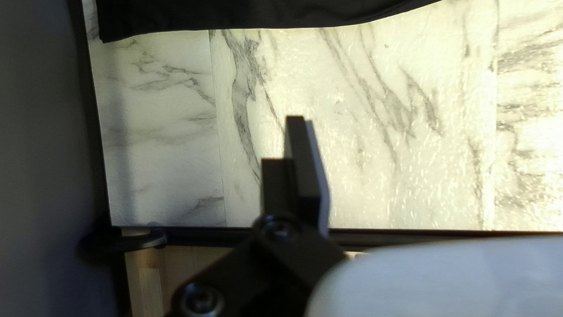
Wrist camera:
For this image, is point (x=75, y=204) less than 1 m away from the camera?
Yep
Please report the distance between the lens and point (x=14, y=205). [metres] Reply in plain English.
0.505 m from the camera.
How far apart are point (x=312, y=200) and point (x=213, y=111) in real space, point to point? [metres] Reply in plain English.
Roughly 0.486 m in a straight line.
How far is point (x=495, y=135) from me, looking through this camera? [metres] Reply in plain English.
It's 0.541 m away.
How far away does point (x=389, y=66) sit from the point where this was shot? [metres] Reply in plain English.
It's 0.539 m away.
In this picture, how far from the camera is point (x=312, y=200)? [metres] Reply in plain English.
0.108 m, roughly.
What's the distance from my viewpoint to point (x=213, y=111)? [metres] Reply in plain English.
Looks like 0.582 m.
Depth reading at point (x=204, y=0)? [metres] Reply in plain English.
0.548 m from the camera.
